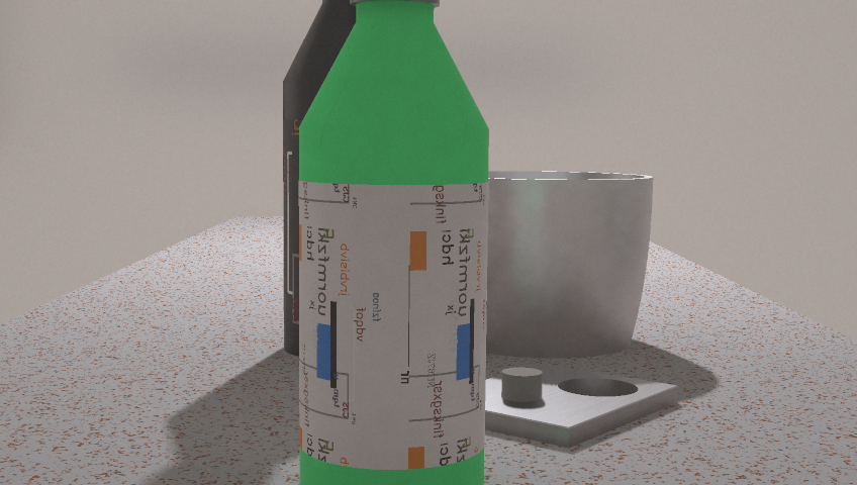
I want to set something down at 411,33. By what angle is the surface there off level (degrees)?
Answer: ~61°
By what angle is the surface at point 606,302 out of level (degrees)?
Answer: ~82°
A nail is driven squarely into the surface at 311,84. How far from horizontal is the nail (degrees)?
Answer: ~1°
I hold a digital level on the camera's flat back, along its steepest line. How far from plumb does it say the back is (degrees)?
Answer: ~6°
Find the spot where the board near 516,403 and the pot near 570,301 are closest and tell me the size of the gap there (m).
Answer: ~0.05 m
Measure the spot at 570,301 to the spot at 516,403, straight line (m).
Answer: ~0.14 m
